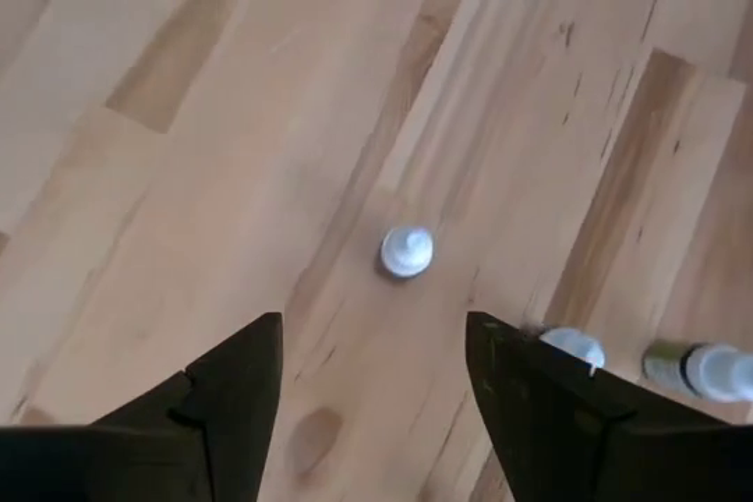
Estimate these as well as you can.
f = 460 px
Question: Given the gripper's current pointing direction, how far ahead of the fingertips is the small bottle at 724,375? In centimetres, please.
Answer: Something like 3.1 cm.

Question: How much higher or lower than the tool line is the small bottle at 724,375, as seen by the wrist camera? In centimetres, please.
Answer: Approximately 3.5 cm down.

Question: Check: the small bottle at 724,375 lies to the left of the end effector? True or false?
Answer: False

